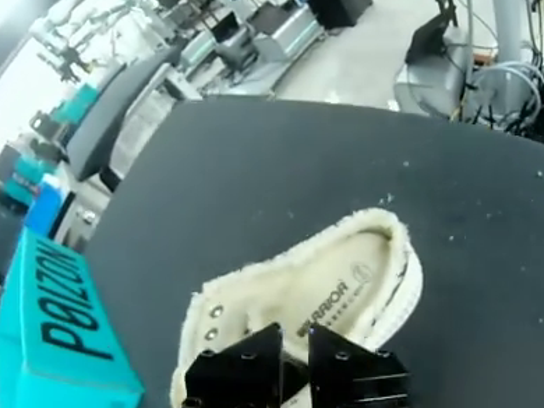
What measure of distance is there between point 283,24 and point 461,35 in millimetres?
1197

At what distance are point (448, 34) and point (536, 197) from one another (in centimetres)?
107.2

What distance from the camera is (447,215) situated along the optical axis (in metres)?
0.203

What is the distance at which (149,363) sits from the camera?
0.976 feet

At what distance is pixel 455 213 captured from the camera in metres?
0.200

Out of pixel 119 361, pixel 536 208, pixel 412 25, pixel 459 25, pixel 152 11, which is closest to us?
pixel 536 208

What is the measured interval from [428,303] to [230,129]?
1.183 ft

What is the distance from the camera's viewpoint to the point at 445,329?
0.542 ft

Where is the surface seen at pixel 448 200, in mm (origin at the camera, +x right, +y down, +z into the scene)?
(142, -5, 208)

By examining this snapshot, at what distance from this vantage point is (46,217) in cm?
104.4

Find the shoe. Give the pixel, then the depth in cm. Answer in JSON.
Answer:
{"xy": [321, 289], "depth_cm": 20.2}

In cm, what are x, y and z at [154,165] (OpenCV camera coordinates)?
(-22.8, -7.6, 53.6)

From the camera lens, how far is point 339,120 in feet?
1.048

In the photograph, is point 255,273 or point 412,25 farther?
point 412,25

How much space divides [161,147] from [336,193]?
420 millimetres

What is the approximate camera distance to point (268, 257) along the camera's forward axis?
280 millimetres

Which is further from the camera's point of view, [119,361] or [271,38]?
[271,38]

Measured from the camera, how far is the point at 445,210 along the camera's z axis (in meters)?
0.206
